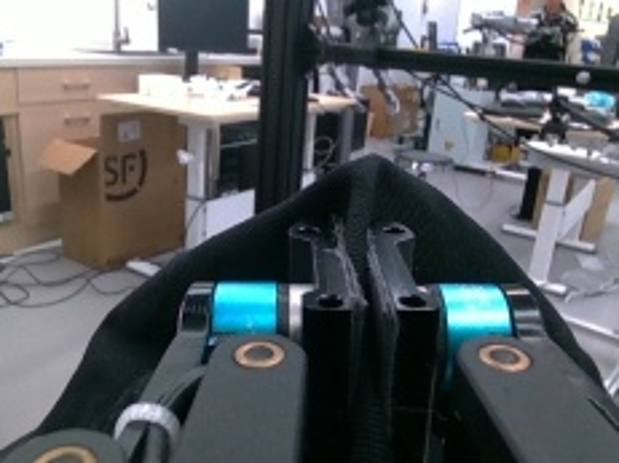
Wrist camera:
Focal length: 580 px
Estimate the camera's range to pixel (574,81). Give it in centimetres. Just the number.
94.7
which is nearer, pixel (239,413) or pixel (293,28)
pixel (239,413)
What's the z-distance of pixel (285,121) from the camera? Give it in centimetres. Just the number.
125.7
